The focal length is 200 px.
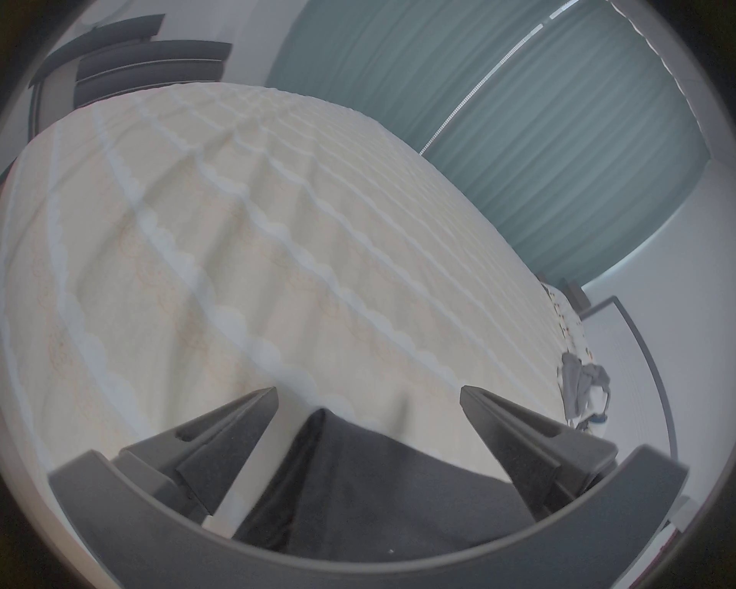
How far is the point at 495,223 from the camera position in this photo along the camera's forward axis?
1270mm

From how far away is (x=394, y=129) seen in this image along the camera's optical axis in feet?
3.818

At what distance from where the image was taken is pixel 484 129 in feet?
3.093

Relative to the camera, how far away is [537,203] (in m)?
1.055

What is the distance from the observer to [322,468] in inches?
3.00

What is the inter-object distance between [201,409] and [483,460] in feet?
0.751

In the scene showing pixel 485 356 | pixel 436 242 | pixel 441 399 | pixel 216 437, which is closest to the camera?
pixel 216 437

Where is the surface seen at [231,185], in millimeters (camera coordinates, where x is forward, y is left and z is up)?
(145, 121, 98)

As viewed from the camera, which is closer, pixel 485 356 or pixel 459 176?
pixel 485 356

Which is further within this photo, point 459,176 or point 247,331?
point 459,176

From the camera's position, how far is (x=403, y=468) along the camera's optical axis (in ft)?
0.317

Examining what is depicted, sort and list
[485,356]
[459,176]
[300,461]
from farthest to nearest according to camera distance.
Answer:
[459,176] > [485,356] > [300,461]

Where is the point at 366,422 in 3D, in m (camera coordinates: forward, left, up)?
(0.113, 0.000, -0.081)

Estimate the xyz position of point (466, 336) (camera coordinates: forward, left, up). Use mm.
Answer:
(221, -120, -51)

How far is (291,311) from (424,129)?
5.125 feet

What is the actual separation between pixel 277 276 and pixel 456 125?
5.100ft

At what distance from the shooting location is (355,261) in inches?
7.22

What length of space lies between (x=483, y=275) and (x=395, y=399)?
1.133 ft

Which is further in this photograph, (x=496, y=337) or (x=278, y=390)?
(x=496, y=337)

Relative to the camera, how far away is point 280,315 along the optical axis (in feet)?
0.389

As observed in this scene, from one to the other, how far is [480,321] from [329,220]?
0.243m

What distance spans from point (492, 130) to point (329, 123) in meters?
1.217

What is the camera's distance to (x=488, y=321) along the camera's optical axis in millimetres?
277
